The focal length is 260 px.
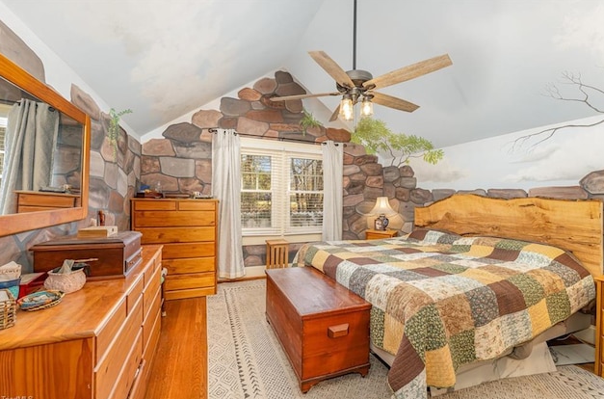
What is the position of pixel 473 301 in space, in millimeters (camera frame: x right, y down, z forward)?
(1079, 641, 1644)

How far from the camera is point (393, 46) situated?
9.53 feet

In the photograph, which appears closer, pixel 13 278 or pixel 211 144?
pixel 13 278

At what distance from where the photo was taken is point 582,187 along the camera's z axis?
2441 millimetres

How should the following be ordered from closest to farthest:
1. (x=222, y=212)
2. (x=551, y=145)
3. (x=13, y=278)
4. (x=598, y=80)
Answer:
(x=13, y=278)
(x=598, y=80)
(x=551, y=145)
(x=222, y=212)

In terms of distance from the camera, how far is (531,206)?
2726mm

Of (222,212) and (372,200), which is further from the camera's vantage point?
(372,200)

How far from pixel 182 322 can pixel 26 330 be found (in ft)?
6.64

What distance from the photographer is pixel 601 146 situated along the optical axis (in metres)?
2.33

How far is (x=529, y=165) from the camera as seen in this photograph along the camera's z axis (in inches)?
112

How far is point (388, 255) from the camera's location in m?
2.63

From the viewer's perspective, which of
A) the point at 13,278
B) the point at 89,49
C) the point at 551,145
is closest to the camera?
the point at 13,278

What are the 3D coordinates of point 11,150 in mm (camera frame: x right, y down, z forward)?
(-1247, -208, 1110)

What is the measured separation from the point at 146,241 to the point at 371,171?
12.4 ft

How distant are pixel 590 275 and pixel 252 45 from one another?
3.91 meters

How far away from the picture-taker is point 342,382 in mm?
1841

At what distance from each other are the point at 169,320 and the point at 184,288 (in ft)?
1.87

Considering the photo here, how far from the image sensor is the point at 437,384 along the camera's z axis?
4.68 ft

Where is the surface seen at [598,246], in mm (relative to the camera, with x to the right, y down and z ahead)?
(2538, 401, 2244)

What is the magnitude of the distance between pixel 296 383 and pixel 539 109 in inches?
132

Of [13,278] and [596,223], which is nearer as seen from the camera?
[13,278]

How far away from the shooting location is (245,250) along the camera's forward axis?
13.6ft

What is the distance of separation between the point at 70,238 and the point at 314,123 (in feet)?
12.3
